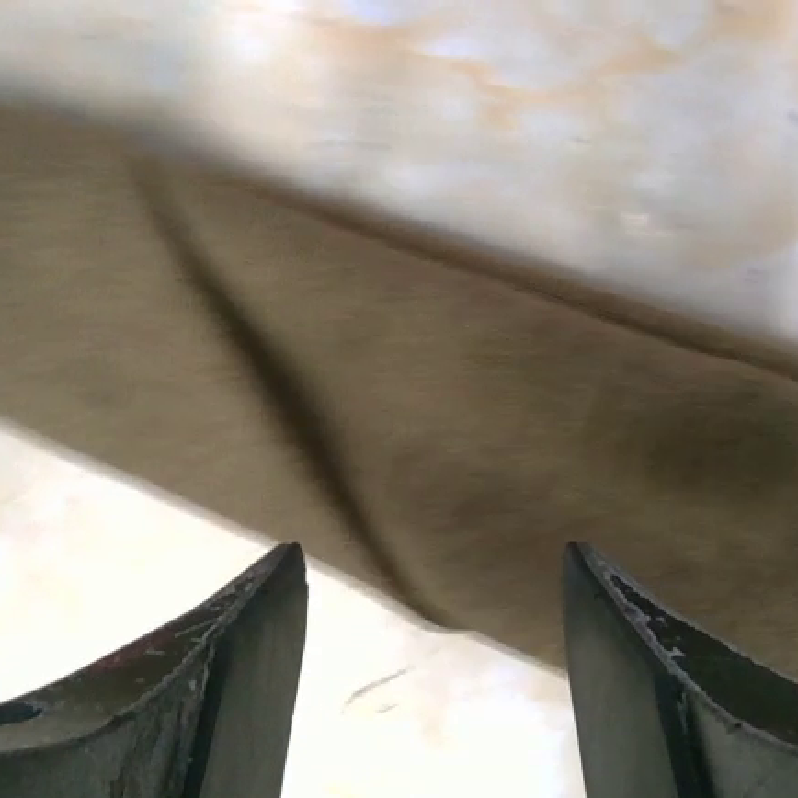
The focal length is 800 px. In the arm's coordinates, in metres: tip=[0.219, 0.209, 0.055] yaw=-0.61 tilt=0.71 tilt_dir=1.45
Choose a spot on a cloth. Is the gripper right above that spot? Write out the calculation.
Cloth: pixel (434, 412)
Where the gripper would land: (478, 515)
Gap right in the picture: about -0.010 m
Gap up in the picture: about 0.023 m
Picture right, in the arm's axes = (cos(yaw), sin(yaw)) = (cos(-0.61), sin(-0.61)) = (0.820, -0.573)
Picture up, in the arm's axes = (-sin(yaw), cos(yaw)) = (0.573, 0.820)
Move = gap right * picture right + gap up * picture up = -0.010 * (0.820, -0.573) + 0.023 * (0.573, 0.820) = (0.005, 0.025) m
Target = tip + move = (0.219, 0.209) + (0.005, 0.025) = (0.224, 0.234) m
Distance to move = sqrt(0.005^2 + 0.025^2) = 0.025 m
Lined up (within 0.02 m)? 0.025 >= 0.02, so no
